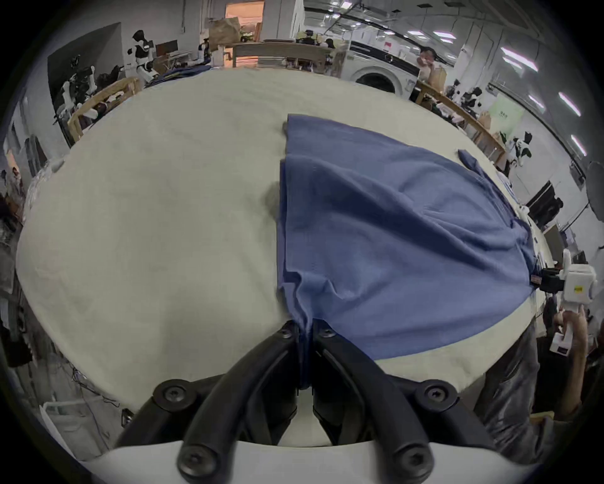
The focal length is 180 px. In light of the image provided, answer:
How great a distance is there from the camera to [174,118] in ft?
0.67

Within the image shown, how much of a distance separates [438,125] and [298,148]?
76.6cm

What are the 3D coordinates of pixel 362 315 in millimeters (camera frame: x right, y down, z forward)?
(49, 58, 132)

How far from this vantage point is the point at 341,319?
128mm

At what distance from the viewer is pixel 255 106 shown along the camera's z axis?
241 mm

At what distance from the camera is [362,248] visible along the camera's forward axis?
15.2 centimetres

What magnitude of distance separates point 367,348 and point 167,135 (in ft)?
1.15

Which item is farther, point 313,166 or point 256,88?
point 256,88

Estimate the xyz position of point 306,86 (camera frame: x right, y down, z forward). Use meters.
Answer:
(0.012, -0.423, 0.365)

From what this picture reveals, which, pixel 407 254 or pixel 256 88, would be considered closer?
pixel 407 254

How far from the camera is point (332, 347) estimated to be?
7.6cm

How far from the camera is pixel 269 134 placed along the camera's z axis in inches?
7.81

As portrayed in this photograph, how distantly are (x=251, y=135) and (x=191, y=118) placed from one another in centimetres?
13.2

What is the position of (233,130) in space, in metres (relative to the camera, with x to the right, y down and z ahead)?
(-0.090, -0.147, 0.195)

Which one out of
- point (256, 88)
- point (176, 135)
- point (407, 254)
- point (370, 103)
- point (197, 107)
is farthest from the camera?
point (370, 103)

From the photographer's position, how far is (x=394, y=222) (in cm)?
16.4

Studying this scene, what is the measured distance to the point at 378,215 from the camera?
16.4 cm

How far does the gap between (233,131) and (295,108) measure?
13.0cm

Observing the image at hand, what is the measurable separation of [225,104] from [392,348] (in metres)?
0.42

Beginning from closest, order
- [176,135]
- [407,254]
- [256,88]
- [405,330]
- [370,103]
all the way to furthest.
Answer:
[405,330]
[407,254]
[176,135]
[256,88]
[370,103]

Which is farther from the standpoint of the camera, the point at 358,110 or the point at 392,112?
the point at 392,112

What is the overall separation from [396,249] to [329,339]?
0.368 feet

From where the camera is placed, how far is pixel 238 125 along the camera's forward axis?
20.3 centimetres
